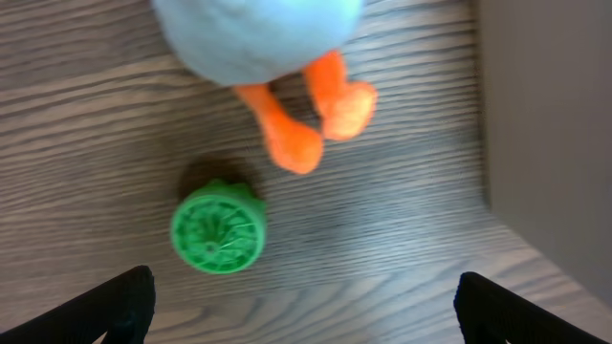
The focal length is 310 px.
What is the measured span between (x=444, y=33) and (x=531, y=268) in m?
0.166

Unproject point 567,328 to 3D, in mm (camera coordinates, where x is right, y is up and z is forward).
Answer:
(52, -31, 61)

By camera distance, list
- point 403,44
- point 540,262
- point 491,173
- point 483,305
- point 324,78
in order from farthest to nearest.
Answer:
point 540,262
point 491,173
point 403,44
point 324,78
point 483,305

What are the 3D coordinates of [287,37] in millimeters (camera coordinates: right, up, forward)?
(-7, 44, 100)

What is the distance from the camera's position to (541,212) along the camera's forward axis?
0.453 feet

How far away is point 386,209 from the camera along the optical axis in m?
0.192

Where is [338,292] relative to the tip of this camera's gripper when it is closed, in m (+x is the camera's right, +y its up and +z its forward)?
(0.022, -0.049, 0.118)

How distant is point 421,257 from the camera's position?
204 mm

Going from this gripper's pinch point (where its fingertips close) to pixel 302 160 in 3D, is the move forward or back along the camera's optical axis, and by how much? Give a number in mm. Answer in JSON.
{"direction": "forward", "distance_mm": 56}

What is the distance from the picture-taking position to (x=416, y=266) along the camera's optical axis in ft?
0.678

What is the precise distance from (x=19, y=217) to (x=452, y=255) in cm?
27.6

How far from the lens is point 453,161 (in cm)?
18.2

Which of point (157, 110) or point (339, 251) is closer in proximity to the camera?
point (157, 110)

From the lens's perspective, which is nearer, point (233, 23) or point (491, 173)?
point (233, 23)

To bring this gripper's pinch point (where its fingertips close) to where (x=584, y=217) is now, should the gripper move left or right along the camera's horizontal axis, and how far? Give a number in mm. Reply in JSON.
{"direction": "right", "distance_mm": 103}

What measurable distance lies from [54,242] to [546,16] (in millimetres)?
281

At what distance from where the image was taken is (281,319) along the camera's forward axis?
22.1 centimetres

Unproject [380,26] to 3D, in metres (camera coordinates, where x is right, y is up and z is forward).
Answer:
(0.037, 0.074, 0.157)

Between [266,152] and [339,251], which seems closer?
[266,152]

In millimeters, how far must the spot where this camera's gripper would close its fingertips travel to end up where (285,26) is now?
80

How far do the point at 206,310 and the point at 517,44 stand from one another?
0.236m

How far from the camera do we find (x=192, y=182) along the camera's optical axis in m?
0.184

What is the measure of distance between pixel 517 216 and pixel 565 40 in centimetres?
8.9

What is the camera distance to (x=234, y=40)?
3.87 inches

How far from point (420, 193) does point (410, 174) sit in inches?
0.57

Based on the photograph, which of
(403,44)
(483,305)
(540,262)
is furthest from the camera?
(540,262)

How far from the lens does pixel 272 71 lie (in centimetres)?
11.4
